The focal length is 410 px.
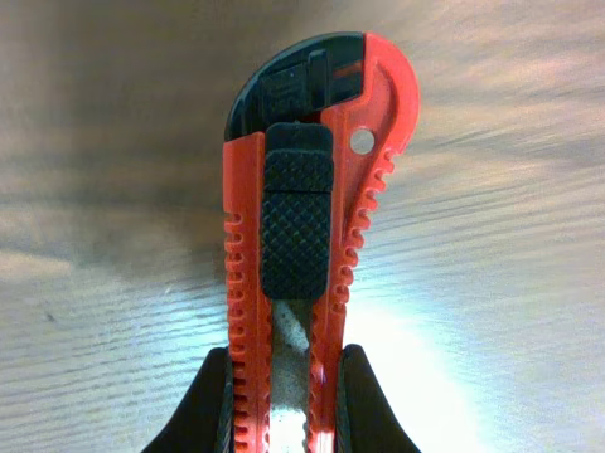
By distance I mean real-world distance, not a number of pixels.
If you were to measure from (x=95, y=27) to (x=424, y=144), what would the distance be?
0.370ft

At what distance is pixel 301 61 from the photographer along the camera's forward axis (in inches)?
2.89

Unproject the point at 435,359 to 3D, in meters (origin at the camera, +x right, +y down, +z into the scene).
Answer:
(0.051, 0.051, 0.160)

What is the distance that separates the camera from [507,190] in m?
0.151

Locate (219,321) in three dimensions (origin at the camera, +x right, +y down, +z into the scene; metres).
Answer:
(-0.030, 0.034, 0.144)

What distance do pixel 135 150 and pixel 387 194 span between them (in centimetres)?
8.6

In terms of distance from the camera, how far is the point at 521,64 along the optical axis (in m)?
0.143

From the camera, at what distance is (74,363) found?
0.140 metres

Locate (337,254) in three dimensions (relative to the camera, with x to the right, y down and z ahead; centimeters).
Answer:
(0.6, 0.5, 7.9)

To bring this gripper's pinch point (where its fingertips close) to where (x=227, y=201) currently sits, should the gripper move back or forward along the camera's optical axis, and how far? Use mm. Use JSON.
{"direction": "back", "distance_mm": 19}

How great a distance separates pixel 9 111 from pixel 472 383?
191mm

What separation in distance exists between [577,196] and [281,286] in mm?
133

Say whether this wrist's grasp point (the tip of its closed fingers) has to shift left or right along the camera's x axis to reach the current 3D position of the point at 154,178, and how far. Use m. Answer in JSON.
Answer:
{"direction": "left", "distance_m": 0.042}

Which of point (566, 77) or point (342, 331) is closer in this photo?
point (342, 331)

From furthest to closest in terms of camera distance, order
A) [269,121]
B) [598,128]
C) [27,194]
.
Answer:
1. [598,128]
2. [27,194]
3. [269,121]

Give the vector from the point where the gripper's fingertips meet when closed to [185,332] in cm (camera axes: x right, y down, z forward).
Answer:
(-3.4, 0.4, 4.9)

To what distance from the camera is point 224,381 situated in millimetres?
75

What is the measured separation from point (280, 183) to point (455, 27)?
0.103 metres

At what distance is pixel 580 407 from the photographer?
0.569 feet

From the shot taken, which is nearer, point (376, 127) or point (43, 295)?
point (376, 127)

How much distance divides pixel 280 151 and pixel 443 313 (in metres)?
0.112

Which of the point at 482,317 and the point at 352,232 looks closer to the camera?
the point at 352,232

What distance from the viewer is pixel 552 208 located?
6.10 inches

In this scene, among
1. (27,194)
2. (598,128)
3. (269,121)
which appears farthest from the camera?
(598,128)

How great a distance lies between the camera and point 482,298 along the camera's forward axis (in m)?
0.158

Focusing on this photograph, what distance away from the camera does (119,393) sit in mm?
144

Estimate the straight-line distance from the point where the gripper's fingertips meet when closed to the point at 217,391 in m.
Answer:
0.026
